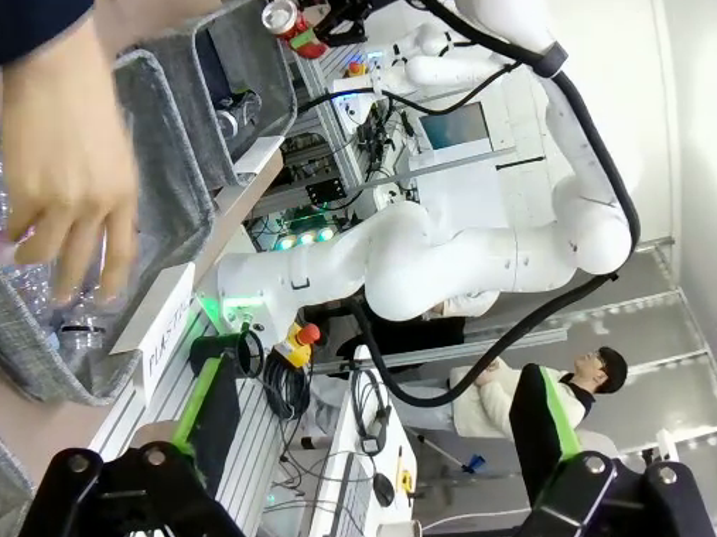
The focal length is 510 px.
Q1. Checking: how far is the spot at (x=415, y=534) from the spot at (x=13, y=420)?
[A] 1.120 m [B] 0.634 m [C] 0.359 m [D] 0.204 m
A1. A

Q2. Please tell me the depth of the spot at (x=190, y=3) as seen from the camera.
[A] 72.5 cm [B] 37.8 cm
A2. A

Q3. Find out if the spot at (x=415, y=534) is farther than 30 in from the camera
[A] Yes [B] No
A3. A

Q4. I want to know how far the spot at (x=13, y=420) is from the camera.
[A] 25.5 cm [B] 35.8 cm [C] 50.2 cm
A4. B

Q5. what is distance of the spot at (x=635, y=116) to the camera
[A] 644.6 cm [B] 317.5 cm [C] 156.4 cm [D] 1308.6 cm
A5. B

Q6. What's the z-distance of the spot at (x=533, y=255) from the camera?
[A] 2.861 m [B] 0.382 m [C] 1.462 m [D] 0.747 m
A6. D

